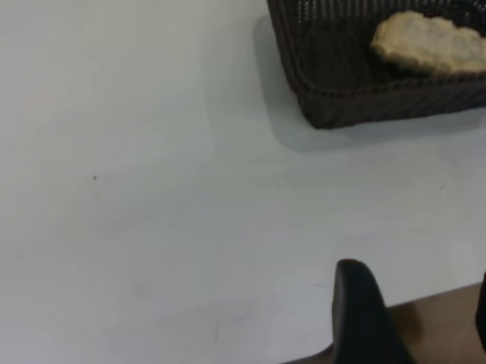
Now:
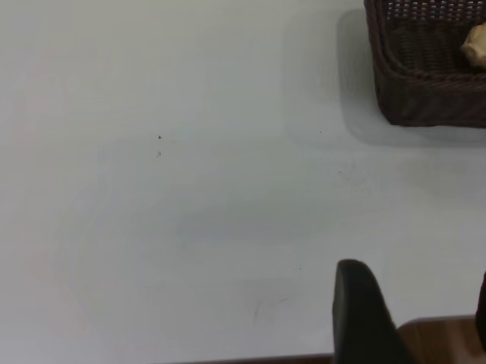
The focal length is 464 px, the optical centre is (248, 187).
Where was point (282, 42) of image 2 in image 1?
[202, 59]
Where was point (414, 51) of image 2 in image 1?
[328, 52]
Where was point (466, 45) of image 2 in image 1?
[375, 43]
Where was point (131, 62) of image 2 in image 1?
[54, 103]
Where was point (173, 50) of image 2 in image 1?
[95, 83]
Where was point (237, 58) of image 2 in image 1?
[160, 82]
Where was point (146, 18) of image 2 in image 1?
[60, 53]
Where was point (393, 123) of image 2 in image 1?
[318, 128]
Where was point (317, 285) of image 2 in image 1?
[269, 298]
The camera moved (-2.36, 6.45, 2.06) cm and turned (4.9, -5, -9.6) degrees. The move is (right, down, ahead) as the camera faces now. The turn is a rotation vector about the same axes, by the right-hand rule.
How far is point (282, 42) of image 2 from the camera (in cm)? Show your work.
In image 1: (202, 59)
Lens distortion: small
With the camera's turn undone = (202, 59) rotated by (-4.9, 5, 9.6) degrees = (261, 99)
Shift in y = 99 - 42 = 57 px
Pixels from centre = 99 - 187 = -88 px
Depth = (focal length × move down - pixels from centre × move ahead) / shift = (464 × 6.45 - (-88) × 2.06) / 57 = (2992.8 - (-181.28)) / 57 = 3174.08 / 57 = 55.7 cm
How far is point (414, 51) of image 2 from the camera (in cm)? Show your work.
In image 1: (328, 52)
Lens distortion: small
With the camera's turn undone = (328, 52) rotated by (-4.9, 5, 9.6) degrees = (387, 110)
Shift in y = 110 - 51 = 59 px
Pixels from centre = 110 - 187 = -77 px
Depth = (focal length × move down - pixels from centre × move ahead) / shift = (464 × 6.45 - (-77) × 2.06) / 59 = (2992.8 - (-158.62)) / 59 = 3151.42 / 59 = 53.4 cm
